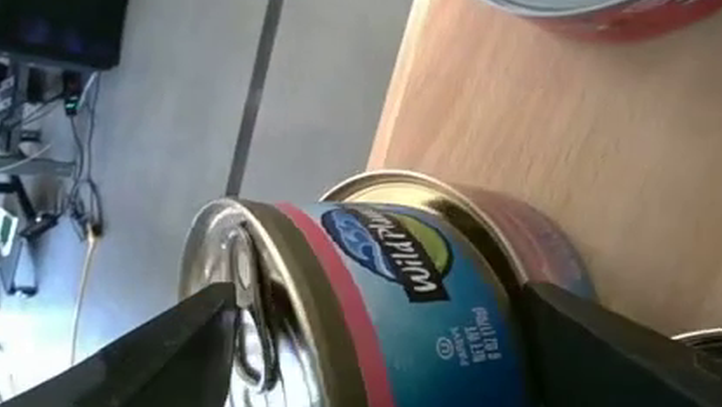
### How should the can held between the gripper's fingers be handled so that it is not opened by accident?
It should be held firmly by its sides, without pulling on the ring tab on its lid.

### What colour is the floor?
The floor is grey.

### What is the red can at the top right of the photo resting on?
A wooden surface.

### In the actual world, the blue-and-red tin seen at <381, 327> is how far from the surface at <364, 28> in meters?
Best guess: 1.4 meters.

